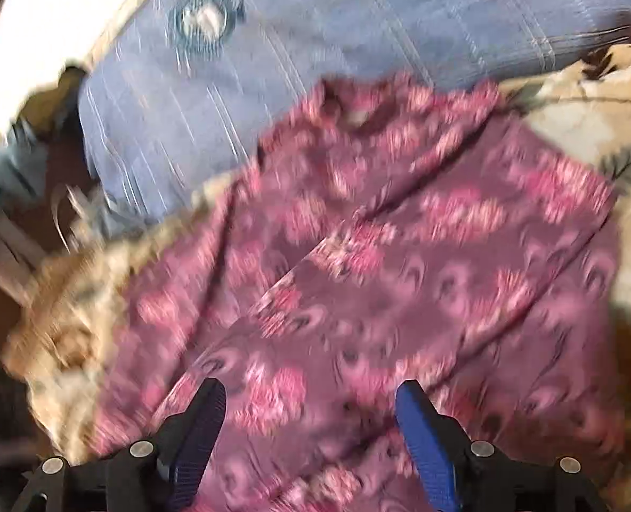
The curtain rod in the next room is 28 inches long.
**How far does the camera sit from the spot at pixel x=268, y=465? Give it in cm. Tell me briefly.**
Roughly 15.3 centimetres.

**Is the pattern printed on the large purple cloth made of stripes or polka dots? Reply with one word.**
Floral

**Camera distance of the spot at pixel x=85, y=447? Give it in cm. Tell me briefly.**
28.6 centimetres or so.

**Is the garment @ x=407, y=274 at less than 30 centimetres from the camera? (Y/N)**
Y

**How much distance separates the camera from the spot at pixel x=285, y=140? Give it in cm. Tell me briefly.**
About 41.5 centimetres.

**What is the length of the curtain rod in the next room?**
28 inches

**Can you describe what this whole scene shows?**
A garment with a collar is spread out on a patterned beige fabric, with a piece of blue cloth lying behind it. Parts of a gripper reach in from the bottom edge, and the left side of the background is cluttered and blurry.

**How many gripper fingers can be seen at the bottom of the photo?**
Two fingers

